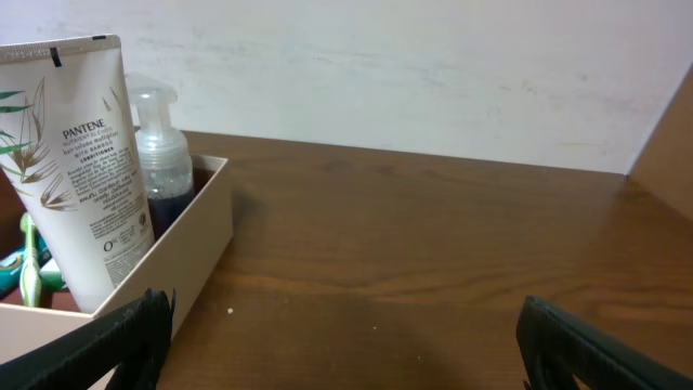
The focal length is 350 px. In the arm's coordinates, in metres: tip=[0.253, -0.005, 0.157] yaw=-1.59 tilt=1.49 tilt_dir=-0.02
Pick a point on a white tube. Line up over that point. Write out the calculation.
White tube: at (70, 167)
Going straight down, the gripper lands: below the picture
Offset right in the picture ≈ -0.137 m
Offset up in the picture ≈ 0.090 m
Picture right, in the arm's axes = (cos(yaw), sin(yaw)) = (cos(-1.59), sin(-1.59)) = (-0.019, -1.000)
Picture up, in the arm's axes = (-sin(yaw), cos(yaw)) = (1.000, -0.019)
Move = offset right · picture right + offset up · picture up = -0.137 · (-0.019, -1.000) + 0.090 · (1.000, -0.019) = (0.093, 0.135) m
Target = tip + move = (0.253, -0.005) + (0.093, 0.135) = (0.346, 0.130) m
Length of the move = √(0.093² + 0.135²) = 0.164 m
Already lined up (within 0.02 m)? 0.164 ≥ 0.02, so no
